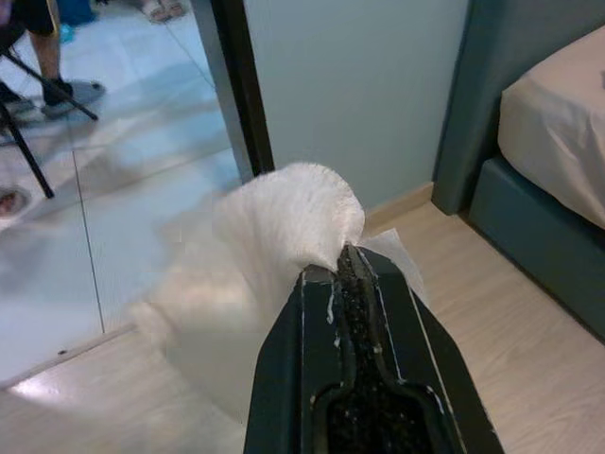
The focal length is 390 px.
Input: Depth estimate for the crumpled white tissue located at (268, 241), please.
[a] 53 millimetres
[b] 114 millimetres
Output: b
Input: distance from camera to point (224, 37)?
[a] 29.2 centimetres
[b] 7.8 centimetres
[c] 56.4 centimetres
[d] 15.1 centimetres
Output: c
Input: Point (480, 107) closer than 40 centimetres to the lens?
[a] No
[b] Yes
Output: a
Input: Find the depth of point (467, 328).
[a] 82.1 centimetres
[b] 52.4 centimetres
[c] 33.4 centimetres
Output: a
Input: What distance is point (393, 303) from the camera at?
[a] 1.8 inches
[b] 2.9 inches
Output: b
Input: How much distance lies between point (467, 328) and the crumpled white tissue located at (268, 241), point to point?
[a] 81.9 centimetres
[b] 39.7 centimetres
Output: a
